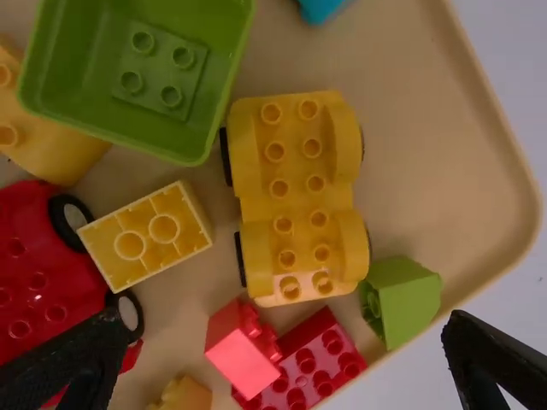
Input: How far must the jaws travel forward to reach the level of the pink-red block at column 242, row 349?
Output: 3.5 cm along the approach axis.
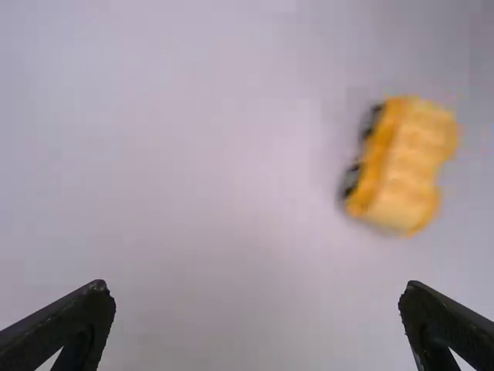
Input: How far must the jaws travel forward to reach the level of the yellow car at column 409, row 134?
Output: 13.7 cm along the approach axis.
